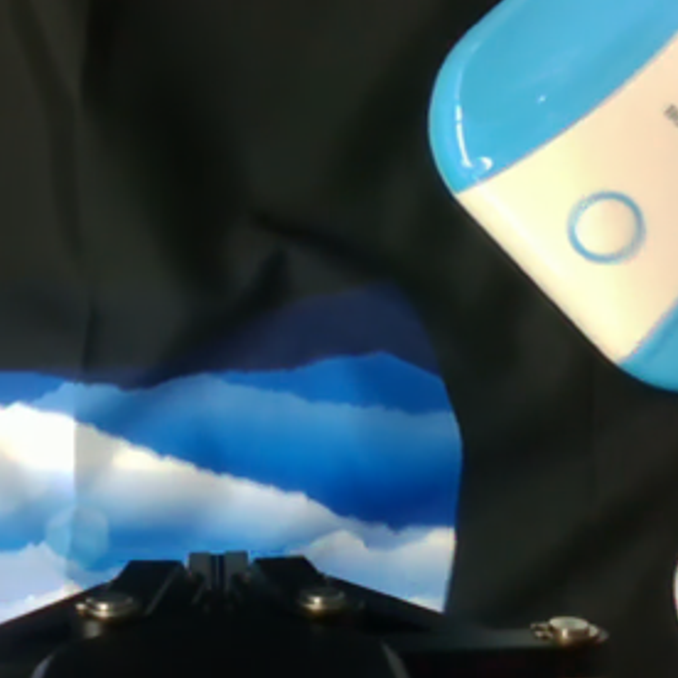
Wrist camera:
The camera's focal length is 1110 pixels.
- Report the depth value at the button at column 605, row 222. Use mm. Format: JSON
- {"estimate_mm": 409}
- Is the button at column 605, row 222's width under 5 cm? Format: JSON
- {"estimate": true}
